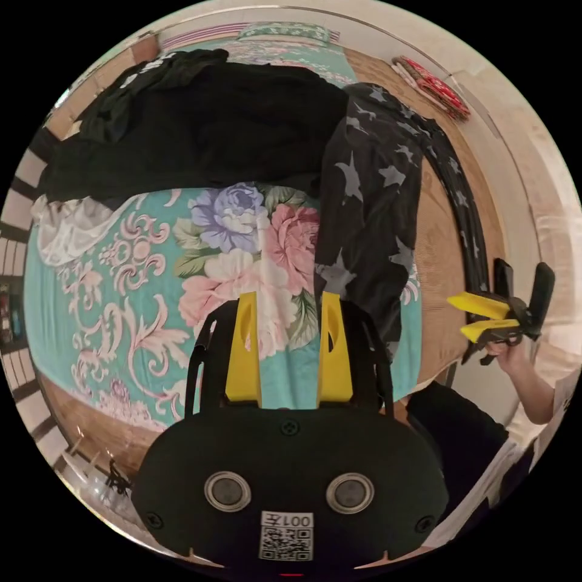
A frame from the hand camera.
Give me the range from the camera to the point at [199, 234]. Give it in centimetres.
25.0 centimetres
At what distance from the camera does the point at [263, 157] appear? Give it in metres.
0.204 metres
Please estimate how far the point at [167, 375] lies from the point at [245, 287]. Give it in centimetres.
21.4 centimetres
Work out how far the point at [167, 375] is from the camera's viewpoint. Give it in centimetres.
23.0 centimetres
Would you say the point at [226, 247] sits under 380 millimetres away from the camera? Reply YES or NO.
YES
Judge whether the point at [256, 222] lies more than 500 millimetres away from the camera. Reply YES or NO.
NO
